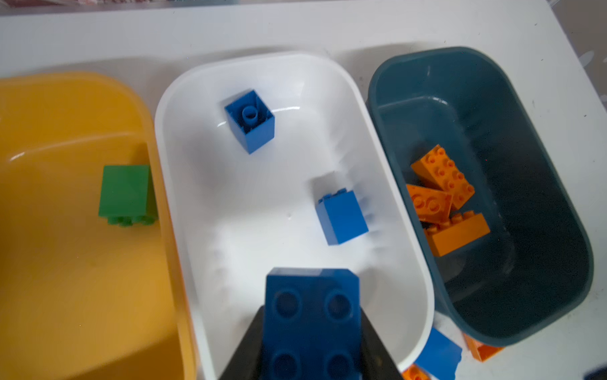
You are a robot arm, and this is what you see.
Operator: Does the gap between the lens and the surface at (360, 214) exceed 10 centimetres? (Y/N)
Robot: Y
Operator: Q: distance between the surface at (531, 300) and the surface at (405, 81)? A rough figure will do.
Robot: The distance separating the surface at (531, 300) and the surface at (405, 81) is roughly 23 centimetres.
Operator: closer to camera: the surface at (81, 154) or the surface at (571, 97)?
Robot: Comparing the surface at (81, 154) and the surface at (571, 97), the smaller distance from the camera belongs to the surface at (81, 154).
Operator: Which has the lower depth value, the surface at (245, 143) or the surface at (543, 60)?
Robot: Comparing the surface at (245, 143) with the surface at (543, 60), the nearer to the camera is the surface at (245, 143).
Operator: Depth reading at the surface at (531, 300)? A rough figure will do.
Robot: The distance between the lens and the surface at (531, 300) is 20 centimetres.
Operator: What's the camera depth reading for the surface at (405, 81)? A rough figure will do.
Robot: The surface at (405, 81) has a depth from the camera of 24 centimetres.
